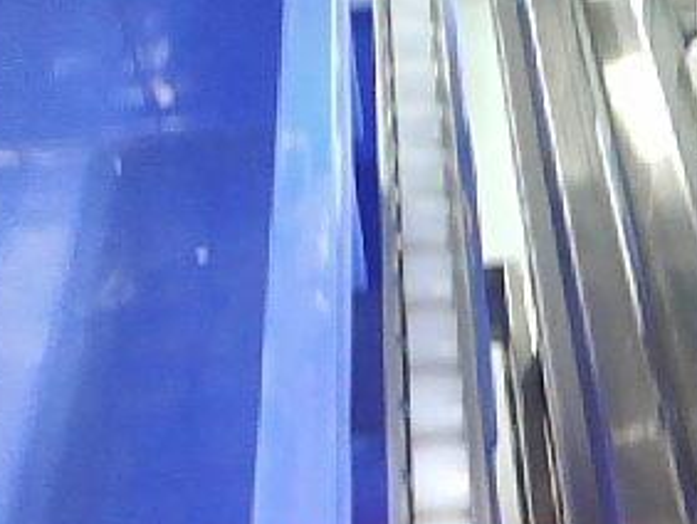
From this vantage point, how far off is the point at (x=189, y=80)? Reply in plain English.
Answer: In this image, the depth of the point at (x=189, y=80) is roughly 24.0 in.
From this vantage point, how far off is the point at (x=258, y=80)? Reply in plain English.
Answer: In this image, the depth of the point at (x=258, y=80) is roughly 24.0 in.
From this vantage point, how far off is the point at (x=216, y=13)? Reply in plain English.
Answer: In this image, the depth of the point at (x=216, y=13) is roughly 23.1 in.
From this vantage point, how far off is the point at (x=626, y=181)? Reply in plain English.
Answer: In this image, the depth of the point at (x=626, y=181) is roughly 22.1 in.
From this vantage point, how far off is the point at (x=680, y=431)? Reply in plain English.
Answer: In this image, the depth of the point at (x=680, y=431) is roughly 17.6 in.
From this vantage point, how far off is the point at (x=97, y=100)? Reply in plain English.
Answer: In this image, the depth of the point at (x=97, y=100) is roughly 24.1 in.
